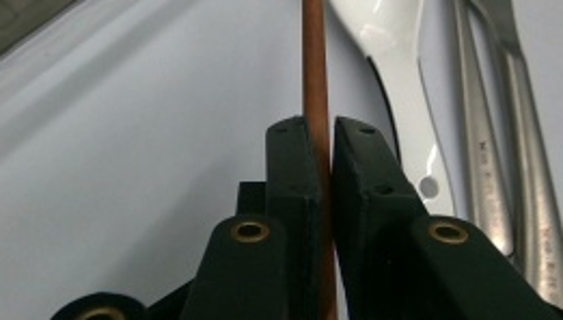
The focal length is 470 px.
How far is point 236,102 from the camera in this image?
0.162 meters

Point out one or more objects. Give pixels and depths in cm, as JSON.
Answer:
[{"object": "brown chopstick", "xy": [313, 20], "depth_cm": 11.9}]

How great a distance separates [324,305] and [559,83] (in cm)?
15.1

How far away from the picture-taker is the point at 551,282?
0.141 m

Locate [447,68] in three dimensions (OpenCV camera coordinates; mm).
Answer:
(63, -35, 177)

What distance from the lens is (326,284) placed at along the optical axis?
0.085 metres

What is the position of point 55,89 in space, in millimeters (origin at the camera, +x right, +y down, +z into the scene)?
(-77, -24, 156)

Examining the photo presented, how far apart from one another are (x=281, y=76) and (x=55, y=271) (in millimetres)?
95

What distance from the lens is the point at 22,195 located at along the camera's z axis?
0.458 feet

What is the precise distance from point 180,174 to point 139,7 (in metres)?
0.072

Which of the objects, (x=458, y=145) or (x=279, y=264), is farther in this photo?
(x=458, y=145)

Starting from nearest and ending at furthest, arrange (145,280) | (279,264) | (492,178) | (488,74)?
(279,264) < (145,280) < (492,178) < (488,74)

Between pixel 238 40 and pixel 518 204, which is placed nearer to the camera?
pixel 518 204

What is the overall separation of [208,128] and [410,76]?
0.070 m

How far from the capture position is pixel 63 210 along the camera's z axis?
139mm

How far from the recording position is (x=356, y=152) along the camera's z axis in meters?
0.090

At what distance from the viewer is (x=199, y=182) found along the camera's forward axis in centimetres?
14.7

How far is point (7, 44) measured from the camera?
15.5 centimetres
